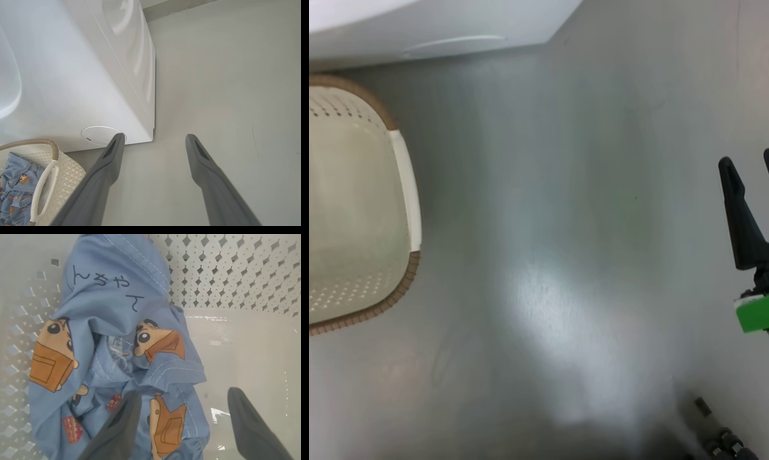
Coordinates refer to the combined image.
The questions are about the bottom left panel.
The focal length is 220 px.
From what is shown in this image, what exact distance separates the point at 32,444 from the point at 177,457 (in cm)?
10.2

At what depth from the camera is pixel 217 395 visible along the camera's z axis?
0.23 metres

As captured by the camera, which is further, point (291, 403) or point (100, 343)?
point (291, 403)

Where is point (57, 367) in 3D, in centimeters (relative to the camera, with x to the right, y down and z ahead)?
(-5.8, 1.3, 15.0)

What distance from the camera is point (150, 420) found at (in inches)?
6.16

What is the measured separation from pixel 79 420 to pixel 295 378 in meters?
0.22

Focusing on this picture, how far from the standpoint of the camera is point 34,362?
15.3 centimetres

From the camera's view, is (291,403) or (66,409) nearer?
(66,409)

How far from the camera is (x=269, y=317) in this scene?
0.23 m

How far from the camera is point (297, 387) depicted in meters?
0.22

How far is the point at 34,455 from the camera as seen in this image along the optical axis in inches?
6.15

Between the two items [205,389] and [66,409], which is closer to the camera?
[66,409]

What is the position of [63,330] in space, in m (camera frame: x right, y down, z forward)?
(-0.053, -0.010, 0.147)

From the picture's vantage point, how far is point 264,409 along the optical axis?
8.76 inches

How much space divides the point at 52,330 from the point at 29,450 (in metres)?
0.08

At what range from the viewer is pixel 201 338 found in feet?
0.76

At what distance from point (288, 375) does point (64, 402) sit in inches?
8.71
